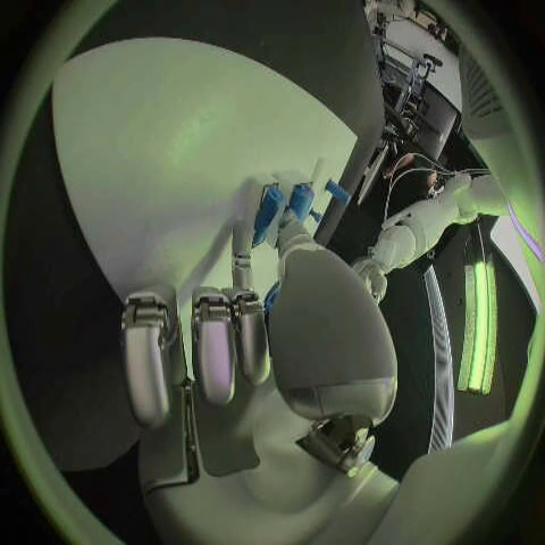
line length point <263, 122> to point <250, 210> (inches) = 2.4
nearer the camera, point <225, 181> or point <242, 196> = point <225, 181>
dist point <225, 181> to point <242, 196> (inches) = 0.9
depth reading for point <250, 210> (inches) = 5.1
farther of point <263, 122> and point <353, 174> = point <353, 174>
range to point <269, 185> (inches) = 4.5
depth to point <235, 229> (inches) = 5.0
